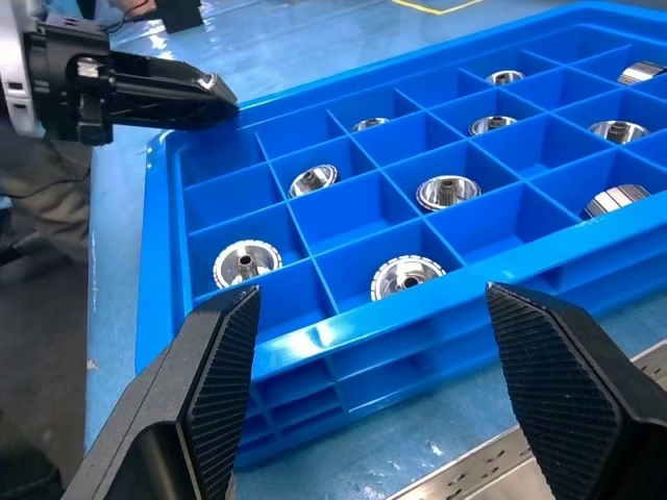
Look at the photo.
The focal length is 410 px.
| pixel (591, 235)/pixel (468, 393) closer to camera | pixel (591, 235) |
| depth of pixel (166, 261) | 17.8 centimetres |
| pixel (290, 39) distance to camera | 62.6 centimetres |
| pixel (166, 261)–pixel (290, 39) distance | 55.3 centimetres |
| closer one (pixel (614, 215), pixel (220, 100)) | pixel (614, 215) |
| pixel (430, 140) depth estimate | 27.2 centimetres |
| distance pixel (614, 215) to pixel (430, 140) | 14.4 centimetres |
